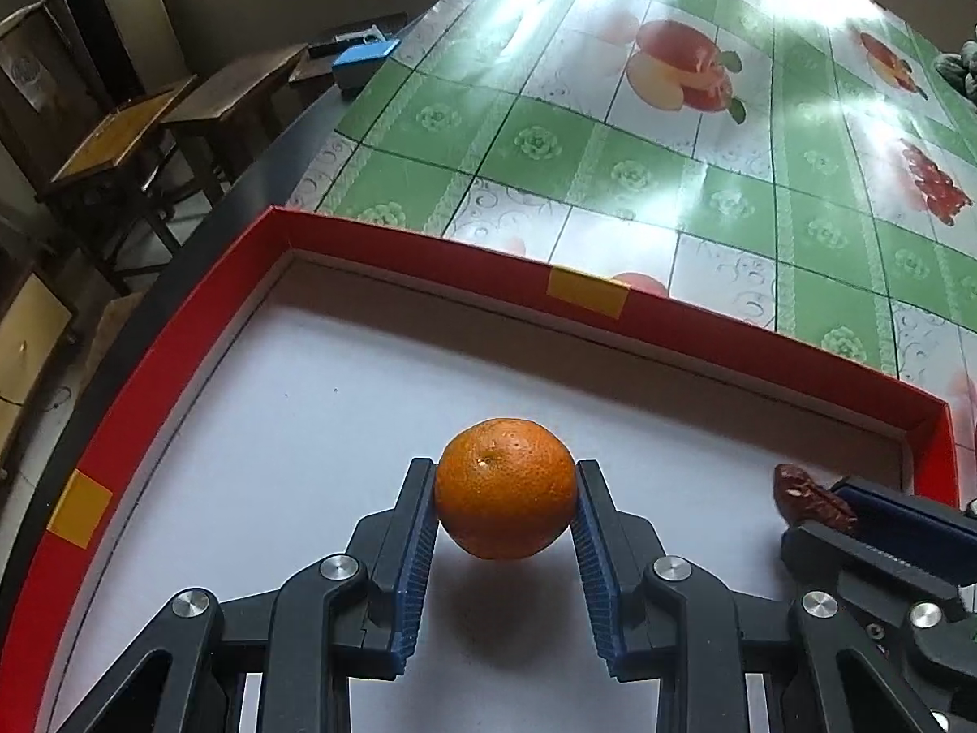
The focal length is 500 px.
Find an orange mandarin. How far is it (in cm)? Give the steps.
Pixel: (505, 498)
Endpoints: (433, 490), (578, 490)
Apparent size = 578 - 433 = 145 px
Actual size ≈ 3.2 cm
Distance from the camera = focal length × actual size / apparent size = 500 × 3.2 / 145 = 11.0 cm
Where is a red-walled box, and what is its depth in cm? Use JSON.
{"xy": [751, 343], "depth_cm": 14.3}
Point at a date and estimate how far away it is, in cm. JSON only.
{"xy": [812, 498], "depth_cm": 11.2}
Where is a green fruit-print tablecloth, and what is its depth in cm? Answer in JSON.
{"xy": [670, 152], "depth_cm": 23.2}
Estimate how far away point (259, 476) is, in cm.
14.5
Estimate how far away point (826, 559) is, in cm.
9.8
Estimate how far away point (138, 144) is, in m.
0.893
